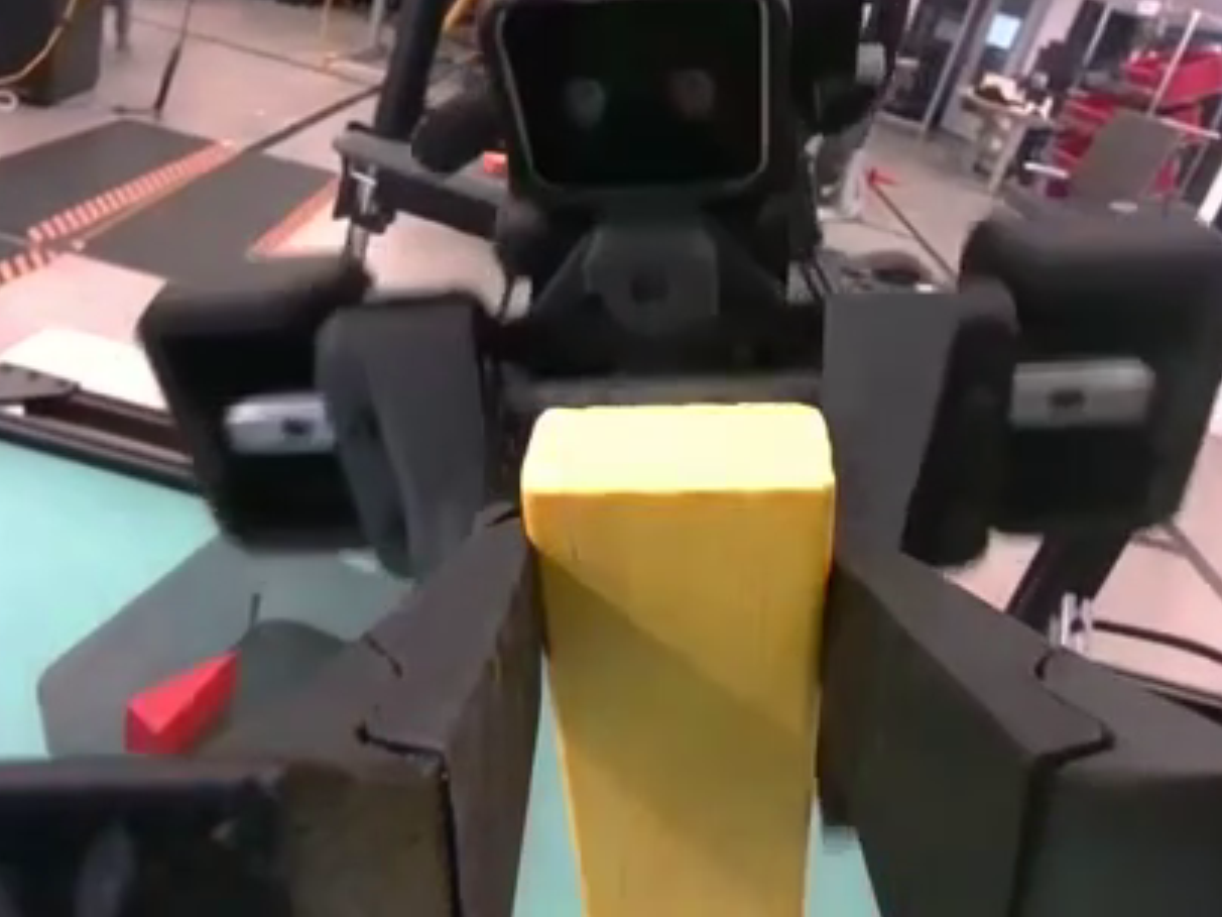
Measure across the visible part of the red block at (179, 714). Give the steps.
Physical size ≈ 6.2 cm
Opposite edges: (124, 742), (234, 687)
Size in pixels = sqrt((234 - 124)^2 + (742 - 687)^2) = 123 px
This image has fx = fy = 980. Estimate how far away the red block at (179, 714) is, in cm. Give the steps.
Distance from the camera = focal length * physical size / size in pixels = 980 * 6.2 / 123 = 49.4 cm
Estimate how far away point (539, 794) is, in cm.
50.3
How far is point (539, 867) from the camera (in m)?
0.465
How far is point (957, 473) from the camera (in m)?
0.160
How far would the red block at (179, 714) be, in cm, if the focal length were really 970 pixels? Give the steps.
Distance from the camera = focal length * physical size / size in pixels = 970 * 6.2 / 123 = 48.9 cm
